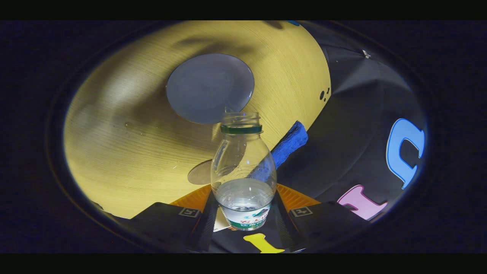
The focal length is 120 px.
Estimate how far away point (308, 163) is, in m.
0.42
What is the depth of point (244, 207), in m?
0.10
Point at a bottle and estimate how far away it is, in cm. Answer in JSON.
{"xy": [244, 176], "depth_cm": 9.4}
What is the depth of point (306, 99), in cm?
29.8
